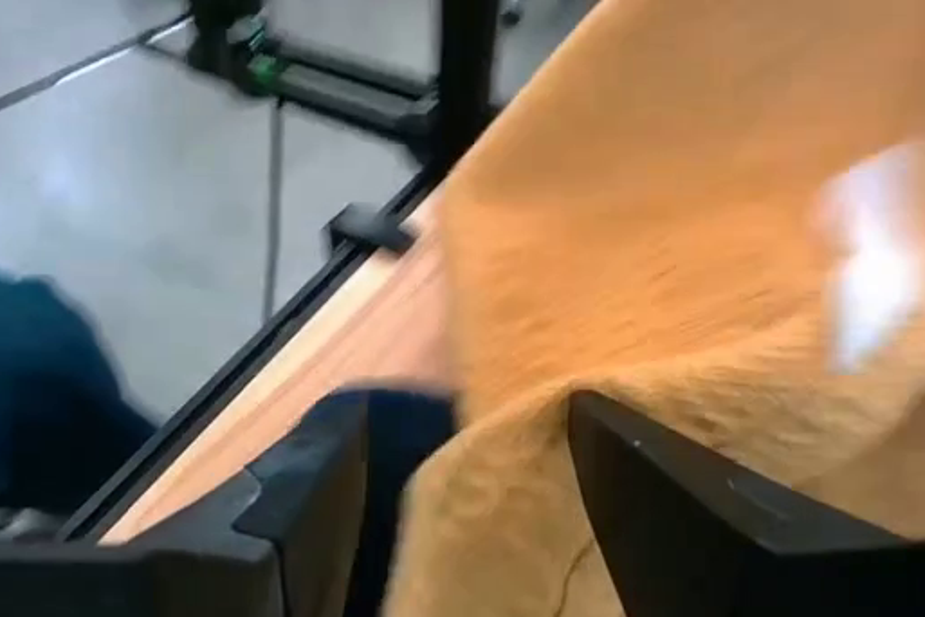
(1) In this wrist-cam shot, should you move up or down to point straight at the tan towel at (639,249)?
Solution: up
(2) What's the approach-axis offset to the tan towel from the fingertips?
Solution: about 39 mm
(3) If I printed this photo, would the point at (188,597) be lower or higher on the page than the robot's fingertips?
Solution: lower
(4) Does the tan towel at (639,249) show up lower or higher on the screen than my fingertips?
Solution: higher
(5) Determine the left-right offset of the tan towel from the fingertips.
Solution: 42 mm right
